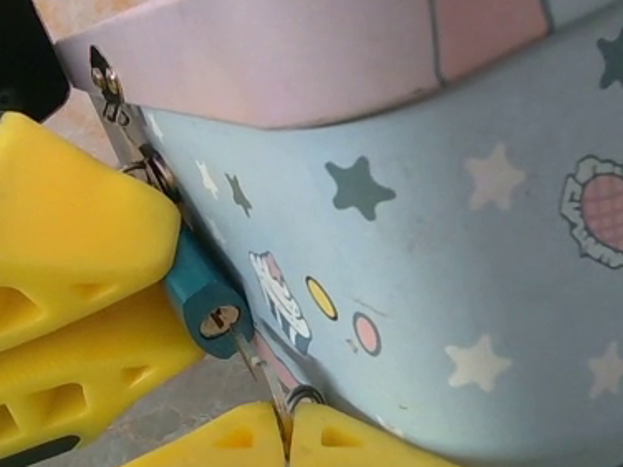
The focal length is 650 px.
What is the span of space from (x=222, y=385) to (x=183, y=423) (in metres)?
0.030

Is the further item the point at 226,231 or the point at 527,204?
the point at 226,231

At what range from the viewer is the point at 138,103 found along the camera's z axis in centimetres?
11.8

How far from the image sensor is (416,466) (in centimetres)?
7.5

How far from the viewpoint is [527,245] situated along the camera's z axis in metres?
0.071

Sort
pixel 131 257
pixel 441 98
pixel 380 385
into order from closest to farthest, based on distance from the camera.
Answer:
pixel 441 98 < pixel 380 385 < pixel 131 257

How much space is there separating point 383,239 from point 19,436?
0.306 feet

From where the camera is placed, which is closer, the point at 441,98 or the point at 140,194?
the point at 441,98

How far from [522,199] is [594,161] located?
0.034 feet

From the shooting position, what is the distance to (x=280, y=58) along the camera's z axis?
2.44 inches

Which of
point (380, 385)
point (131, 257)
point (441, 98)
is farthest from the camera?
point (131, 257)

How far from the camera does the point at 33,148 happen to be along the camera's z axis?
11.1 centimetres

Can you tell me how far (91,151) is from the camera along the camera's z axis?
70.2 cm

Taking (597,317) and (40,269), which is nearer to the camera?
(597,317)

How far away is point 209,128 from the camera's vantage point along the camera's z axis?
0.090 m

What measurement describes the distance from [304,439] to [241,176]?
0.035 m

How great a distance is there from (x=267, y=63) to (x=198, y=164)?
45 millimetres

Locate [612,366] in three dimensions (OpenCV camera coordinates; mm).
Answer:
(37, 16, 82)

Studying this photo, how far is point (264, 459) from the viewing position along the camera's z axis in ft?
0.250

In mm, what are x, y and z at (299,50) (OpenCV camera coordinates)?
(-1, -17, 60)

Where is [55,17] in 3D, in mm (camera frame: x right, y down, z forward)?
(-274, -231, 671)

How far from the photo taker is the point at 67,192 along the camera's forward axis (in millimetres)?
110
